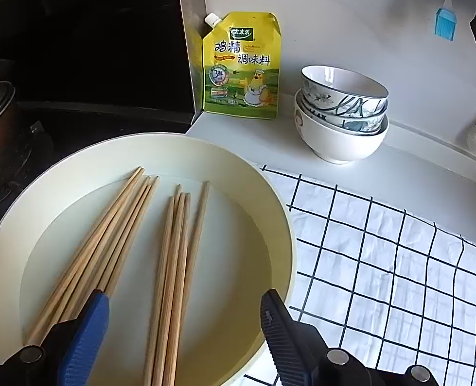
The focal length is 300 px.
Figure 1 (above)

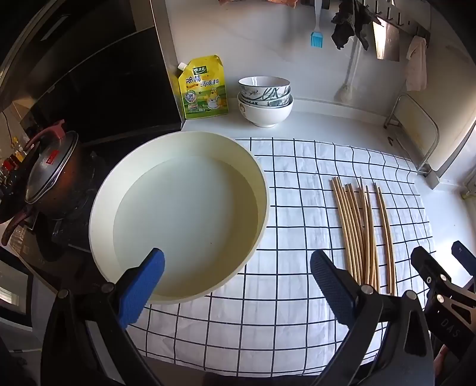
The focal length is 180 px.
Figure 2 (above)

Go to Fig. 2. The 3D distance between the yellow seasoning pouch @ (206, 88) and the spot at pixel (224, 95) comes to 2.2 inches.
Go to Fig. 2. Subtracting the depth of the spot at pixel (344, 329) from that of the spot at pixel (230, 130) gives 9.7 inches.
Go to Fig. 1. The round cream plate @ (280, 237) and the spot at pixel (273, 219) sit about 0.8 inches from each other.
